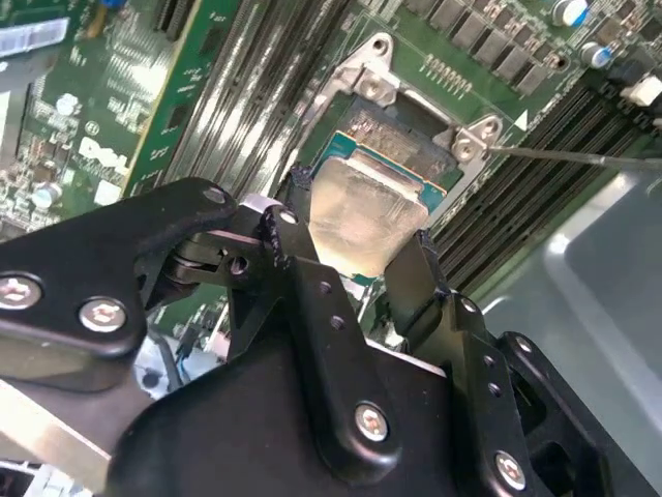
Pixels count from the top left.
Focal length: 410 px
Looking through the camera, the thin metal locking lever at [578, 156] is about 12.9 centimeters away.
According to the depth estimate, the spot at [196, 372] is 26.9 centimeters from the camera.
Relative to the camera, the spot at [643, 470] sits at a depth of 12.6 centimeters.
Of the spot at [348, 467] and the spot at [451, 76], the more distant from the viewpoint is the spot at [451, 76].
